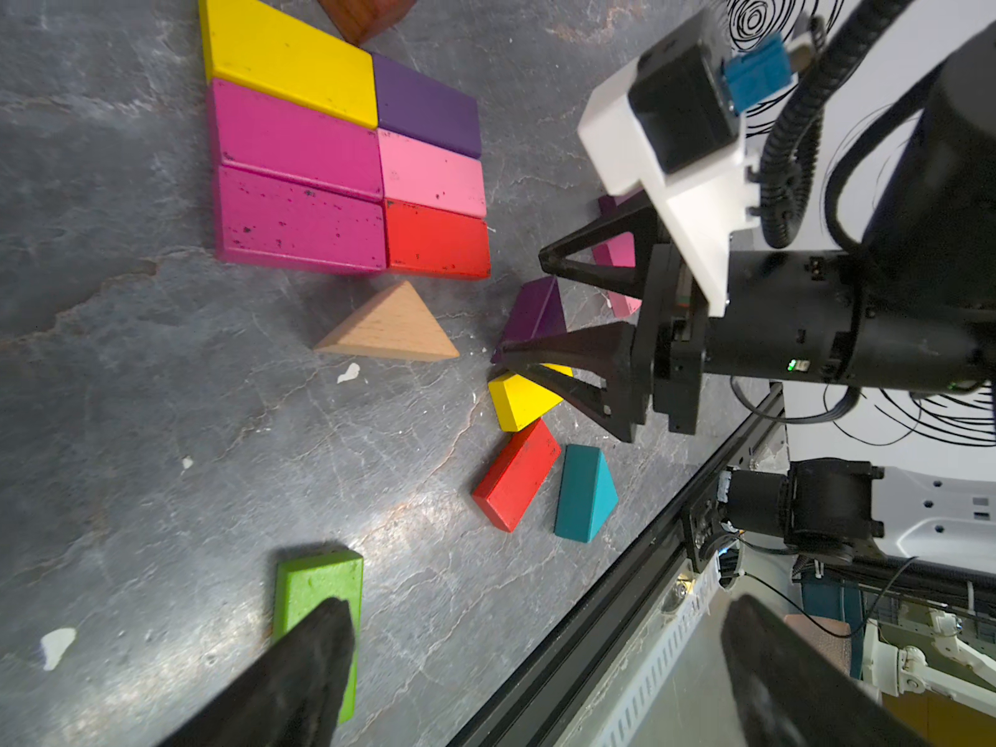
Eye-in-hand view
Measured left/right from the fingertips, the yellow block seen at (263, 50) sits 101 mm left.
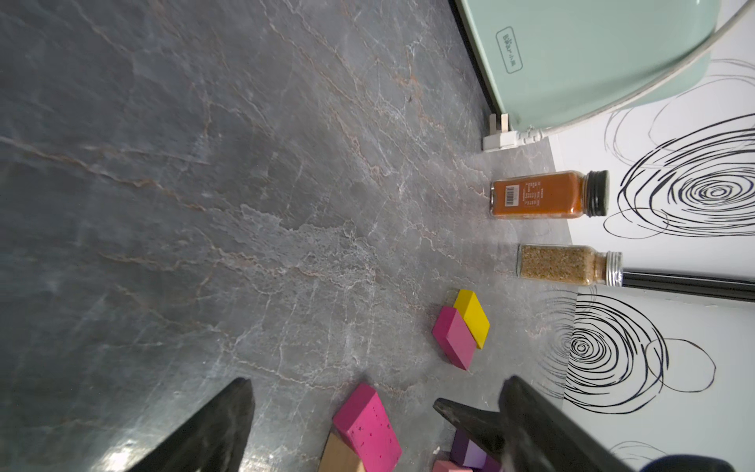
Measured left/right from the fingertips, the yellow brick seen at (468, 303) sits 91 mm right.
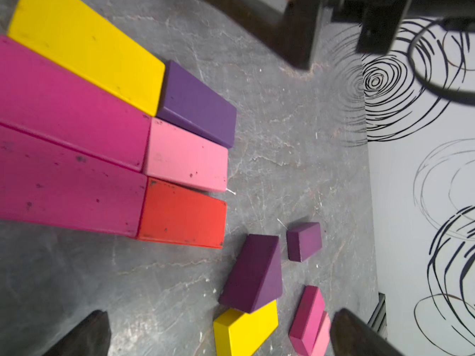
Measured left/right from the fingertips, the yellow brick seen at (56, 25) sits 64 mm left.
